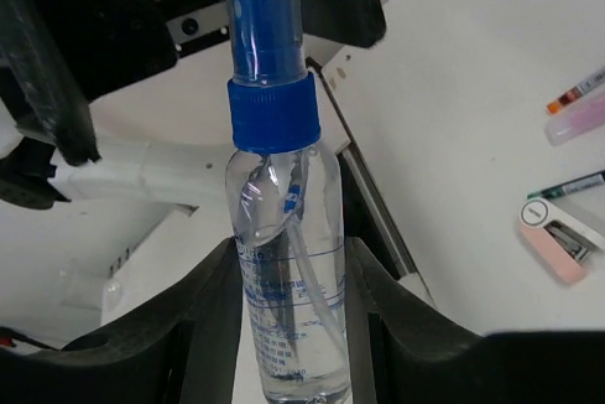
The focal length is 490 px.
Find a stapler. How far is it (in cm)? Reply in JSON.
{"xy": [559, 237], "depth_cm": 36.5}
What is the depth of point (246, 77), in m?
0.113
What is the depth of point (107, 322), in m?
0.875
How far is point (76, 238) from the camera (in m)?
0.875
